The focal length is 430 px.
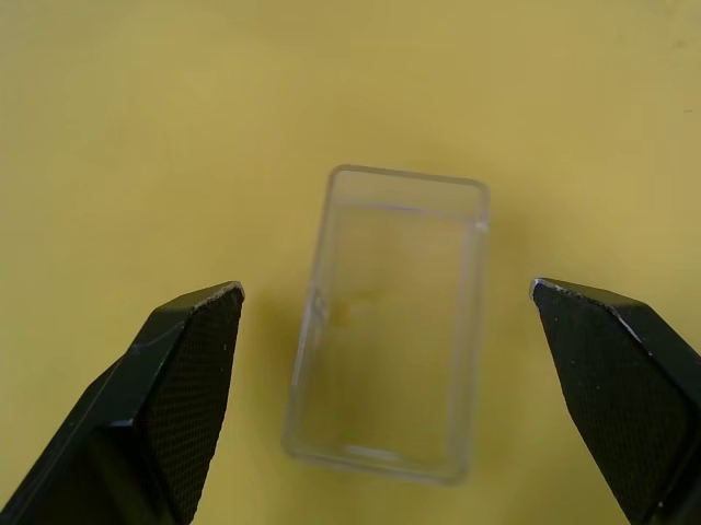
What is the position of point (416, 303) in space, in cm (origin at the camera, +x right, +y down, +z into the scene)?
(1.7, 1.1, 11.1)

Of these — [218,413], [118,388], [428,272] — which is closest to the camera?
[118,388]

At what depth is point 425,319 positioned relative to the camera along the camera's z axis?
10.9 cm

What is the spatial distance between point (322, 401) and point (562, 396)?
52mm

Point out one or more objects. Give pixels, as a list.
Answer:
- clear cover [391, 322]

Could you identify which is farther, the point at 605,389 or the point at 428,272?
the point at 428,272

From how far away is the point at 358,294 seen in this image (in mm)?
111

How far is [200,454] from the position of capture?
75 millimetres

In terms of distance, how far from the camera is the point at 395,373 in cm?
10.4

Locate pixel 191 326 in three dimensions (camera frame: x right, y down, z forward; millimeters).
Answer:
(-27, 11, 72)

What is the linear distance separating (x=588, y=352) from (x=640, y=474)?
0.020m

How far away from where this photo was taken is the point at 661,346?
64mm

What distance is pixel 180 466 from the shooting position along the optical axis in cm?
6.6

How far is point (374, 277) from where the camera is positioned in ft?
0.370

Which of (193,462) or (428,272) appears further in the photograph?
(428,272)

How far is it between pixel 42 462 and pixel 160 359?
18mm

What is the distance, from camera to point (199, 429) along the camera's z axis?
2.93 inches

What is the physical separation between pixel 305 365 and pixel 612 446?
0.064 meters
